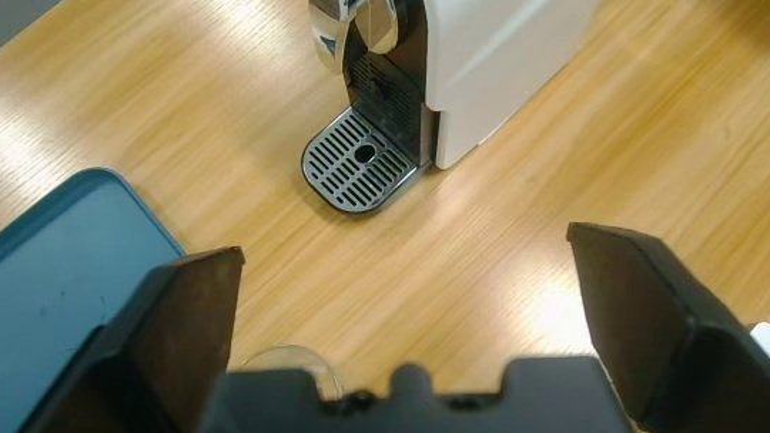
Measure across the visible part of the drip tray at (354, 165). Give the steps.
True size ≈ 8.2 cm
Edge pixels: (321, 132), (388, 198)
Size in the image = √((388 − 321)² + (198 − 132)²) = 94 px
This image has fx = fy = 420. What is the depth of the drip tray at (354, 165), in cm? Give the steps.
Distance = focal length × true size ÷ size in the image = 420 × 8.2 ÷ 94 = 36.6 cm
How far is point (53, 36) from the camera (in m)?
0.41
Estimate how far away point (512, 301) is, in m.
0.35
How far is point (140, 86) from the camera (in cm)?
40.1
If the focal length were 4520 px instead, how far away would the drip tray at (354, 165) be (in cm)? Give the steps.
Distance = focal length × true size ÷ size in the image = 4520 × 8.2 ÷ 94 = 394.3 cm
